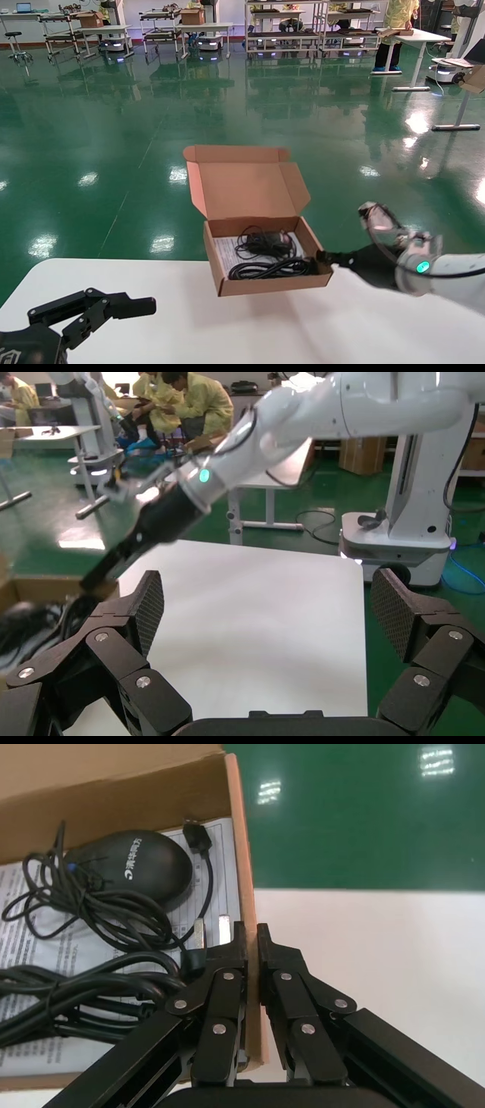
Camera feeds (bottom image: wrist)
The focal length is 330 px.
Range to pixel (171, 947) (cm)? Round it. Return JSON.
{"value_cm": 20}
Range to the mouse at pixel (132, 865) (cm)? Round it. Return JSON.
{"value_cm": 21}
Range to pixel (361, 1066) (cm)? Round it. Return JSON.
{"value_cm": 9}
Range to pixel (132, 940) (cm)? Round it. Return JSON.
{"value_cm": 20}
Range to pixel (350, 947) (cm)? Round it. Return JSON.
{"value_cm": 28}
